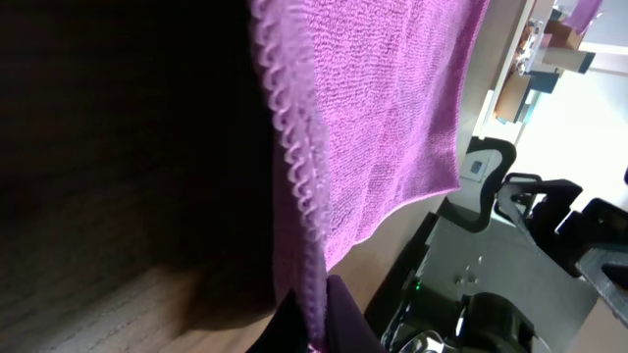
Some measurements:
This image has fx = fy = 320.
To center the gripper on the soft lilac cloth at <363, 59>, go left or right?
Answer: Right
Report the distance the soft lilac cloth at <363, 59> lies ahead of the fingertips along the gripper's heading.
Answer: Roughly 71 mm
